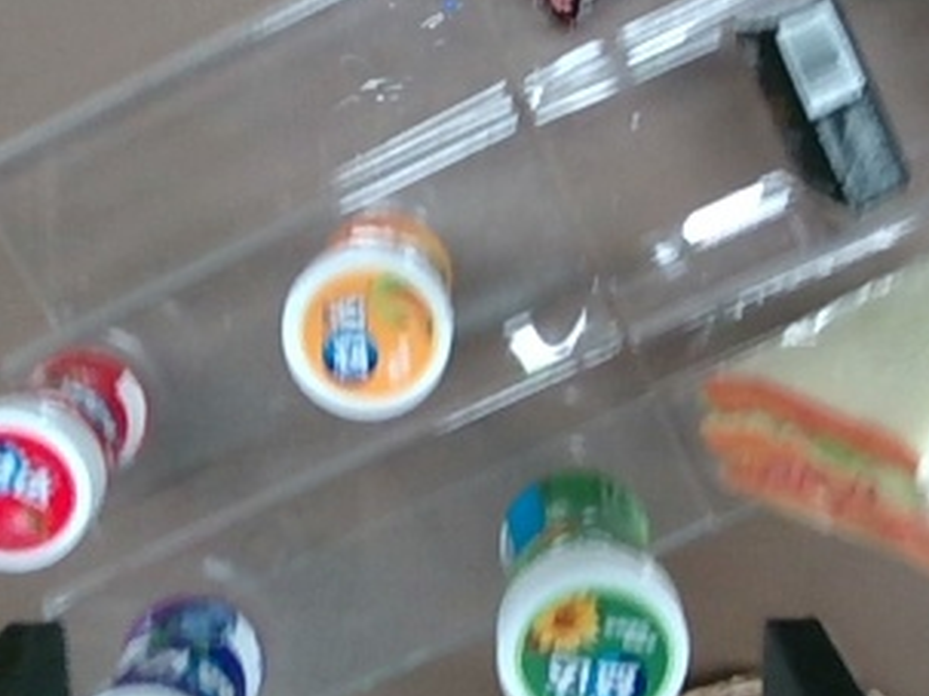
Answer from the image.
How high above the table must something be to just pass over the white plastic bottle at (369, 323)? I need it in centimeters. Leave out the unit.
16.8
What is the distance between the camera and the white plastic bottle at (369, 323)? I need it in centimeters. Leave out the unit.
38.2
